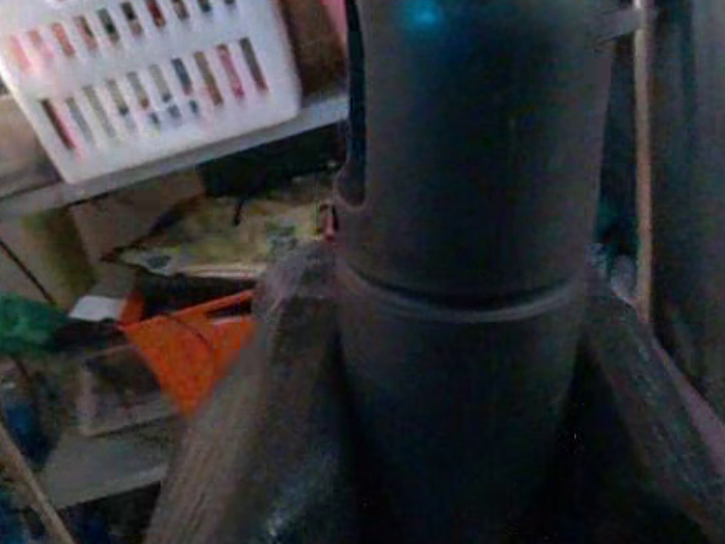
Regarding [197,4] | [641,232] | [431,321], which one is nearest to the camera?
[431,321]

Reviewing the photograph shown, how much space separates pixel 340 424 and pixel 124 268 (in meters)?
0.81

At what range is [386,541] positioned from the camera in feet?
0.23

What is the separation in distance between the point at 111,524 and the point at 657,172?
0.85m

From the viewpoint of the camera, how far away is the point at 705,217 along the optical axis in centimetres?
71.2

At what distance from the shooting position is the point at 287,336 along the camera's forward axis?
6.8 cm

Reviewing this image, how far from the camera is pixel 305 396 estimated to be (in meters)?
0.06

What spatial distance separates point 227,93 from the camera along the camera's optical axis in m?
0.58

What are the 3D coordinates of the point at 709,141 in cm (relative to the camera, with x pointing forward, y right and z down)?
(65.7, 34.9, -13.2)

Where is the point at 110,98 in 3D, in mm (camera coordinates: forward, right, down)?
(580, -222, -153)

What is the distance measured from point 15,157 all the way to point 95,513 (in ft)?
1.70

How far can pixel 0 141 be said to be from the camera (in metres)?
0.65

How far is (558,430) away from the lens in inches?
2.61

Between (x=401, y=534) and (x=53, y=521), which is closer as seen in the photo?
(x=401, y=534)

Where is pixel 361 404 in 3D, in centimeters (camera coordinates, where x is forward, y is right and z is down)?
(6.5, 0.0, 1.3)

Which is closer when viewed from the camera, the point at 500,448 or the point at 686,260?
the point at 500,448

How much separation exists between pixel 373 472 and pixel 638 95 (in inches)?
27.10

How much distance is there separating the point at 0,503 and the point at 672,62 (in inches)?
38.94

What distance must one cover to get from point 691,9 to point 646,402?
2.209 ft

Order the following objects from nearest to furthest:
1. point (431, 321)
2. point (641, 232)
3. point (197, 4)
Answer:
point (431, 321), point (197, 4), point (641, 232)

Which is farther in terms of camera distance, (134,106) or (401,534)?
(134,106)

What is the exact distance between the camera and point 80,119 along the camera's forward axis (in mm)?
590

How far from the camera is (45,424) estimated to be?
2.978 ft
